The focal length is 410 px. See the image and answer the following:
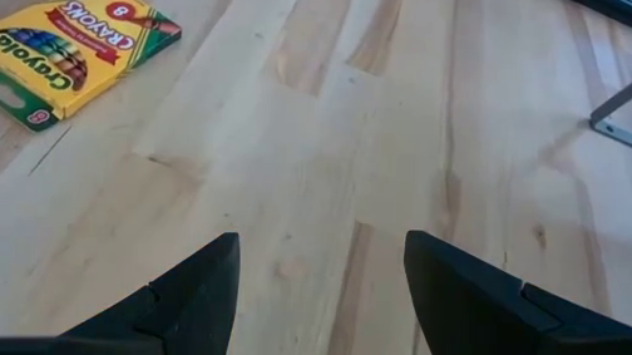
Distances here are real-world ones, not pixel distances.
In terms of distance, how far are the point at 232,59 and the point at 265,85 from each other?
0.03 m

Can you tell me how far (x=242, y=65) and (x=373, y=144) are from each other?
0.335 ft

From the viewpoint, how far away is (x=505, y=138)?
1.061 ft

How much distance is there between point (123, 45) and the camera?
239 millimetres

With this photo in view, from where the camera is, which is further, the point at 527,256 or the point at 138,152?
the point at 527,256

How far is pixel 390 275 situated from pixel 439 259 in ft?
0.46

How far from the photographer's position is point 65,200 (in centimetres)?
19.0

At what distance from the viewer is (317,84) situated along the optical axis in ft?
0.95

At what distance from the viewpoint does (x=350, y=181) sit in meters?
0.25

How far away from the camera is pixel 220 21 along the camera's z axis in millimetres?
292

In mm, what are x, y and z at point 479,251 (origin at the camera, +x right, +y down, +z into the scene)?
(100, 45, 255)

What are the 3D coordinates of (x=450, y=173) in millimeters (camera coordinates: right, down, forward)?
(91, -2, 283)

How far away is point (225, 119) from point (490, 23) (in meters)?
0.31

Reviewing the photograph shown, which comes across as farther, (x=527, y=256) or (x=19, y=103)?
(x=527, y=256)

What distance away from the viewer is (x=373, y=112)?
0.29 m

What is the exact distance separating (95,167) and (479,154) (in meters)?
0.25

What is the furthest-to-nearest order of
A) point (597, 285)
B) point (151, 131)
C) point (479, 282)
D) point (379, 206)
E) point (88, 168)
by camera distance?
1. point (597, 285)
2. point (379, 206)
3. point (151, 131)
4. point (88, 168)
5. point (479, 282)

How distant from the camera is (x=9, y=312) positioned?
0.16 m

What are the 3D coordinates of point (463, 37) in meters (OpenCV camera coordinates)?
(0.134, -0.128, 0.384)

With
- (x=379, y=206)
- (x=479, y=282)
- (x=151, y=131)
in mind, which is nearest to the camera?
(x=479, y=282)

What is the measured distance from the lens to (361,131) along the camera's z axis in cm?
27.9

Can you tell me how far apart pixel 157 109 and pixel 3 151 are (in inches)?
3.12
